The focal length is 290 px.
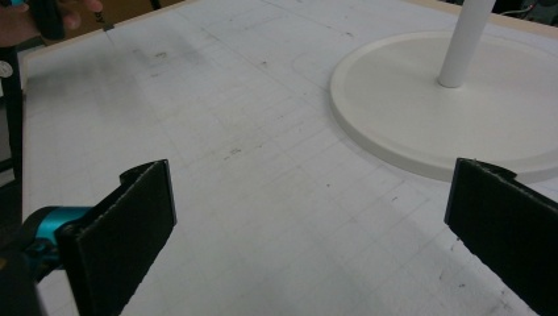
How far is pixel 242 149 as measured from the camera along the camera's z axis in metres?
0.241

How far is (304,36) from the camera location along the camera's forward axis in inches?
14.80

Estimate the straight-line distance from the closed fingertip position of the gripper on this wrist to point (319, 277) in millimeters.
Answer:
78

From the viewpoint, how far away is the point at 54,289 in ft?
0.573

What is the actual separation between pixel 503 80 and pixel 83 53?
536 millimetres

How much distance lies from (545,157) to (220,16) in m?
0.453

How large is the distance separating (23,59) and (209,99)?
0.371m

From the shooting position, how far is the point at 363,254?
0.165 m

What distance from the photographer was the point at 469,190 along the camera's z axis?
0.276ft

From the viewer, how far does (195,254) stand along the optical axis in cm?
17.9

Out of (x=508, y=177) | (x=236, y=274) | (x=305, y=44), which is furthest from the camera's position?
(x=305, y=44)

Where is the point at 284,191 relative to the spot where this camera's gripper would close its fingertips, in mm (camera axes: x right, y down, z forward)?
(-4, 18, 92)

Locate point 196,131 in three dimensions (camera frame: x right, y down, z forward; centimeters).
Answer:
(-7.6, -2.5, 26.5)

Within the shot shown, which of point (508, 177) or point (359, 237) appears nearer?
point (508, 177)

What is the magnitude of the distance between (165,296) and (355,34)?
13.72 inches

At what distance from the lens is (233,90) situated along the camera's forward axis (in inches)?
12.06

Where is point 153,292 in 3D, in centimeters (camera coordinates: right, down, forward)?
(-7.3, 7.9, 16.5)

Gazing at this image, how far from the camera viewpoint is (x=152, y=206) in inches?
3.02

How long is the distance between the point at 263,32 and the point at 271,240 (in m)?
0.318

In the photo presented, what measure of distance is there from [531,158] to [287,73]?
0.224m

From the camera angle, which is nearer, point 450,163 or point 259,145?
point 450,163

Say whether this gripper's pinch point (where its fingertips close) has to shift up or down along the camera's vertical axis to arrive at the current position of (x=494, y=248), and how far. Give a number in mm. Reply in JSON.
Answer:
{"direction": "down", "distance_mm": 18}

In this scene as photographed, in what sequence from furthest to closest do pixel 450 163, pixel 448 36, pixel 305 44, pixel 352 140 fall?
pixel 305 44 > pixel 448 36 > pixel 352 140 > pixel 450 163

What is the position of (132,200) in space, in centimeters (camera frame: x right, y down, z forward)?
(-3.5, 1.0, 6.8)

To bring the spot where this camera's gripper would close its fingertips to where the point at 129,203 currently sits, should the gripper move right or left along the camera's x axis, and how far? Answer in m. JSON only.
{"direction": "left", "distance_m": 0.044}

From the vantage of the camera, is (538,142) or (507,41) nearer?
(538,142)

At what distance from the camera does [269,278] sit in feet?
0.536
